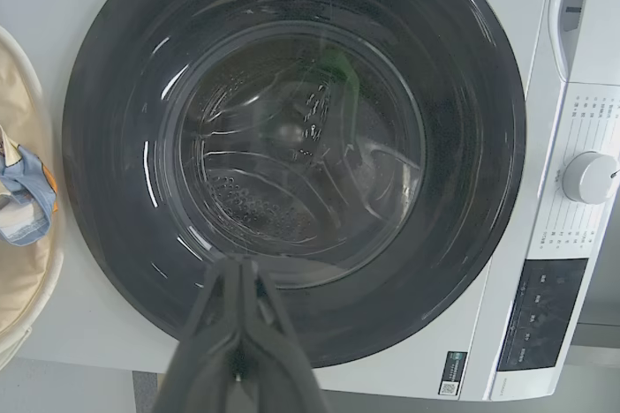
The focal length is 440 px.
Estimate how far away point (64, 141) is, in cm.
47.6
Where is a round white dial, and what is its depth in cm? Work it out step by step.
Location: (589, 181)
Endpoints: (564, 170), (618, 185)
Apparent size = √((618 − 564)² + (185 − 170)²) = 56 px
Physical size ≈ 5.5 cm
Depth = focal length × physical size / apparent size = 440 × 5.5 / 56 = 43.2 cm
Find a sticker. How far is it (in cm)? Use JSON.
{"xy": [455, 357], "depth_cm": 53.2}
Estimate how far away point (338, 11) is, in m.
0.436
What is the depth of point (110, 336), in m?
0.596
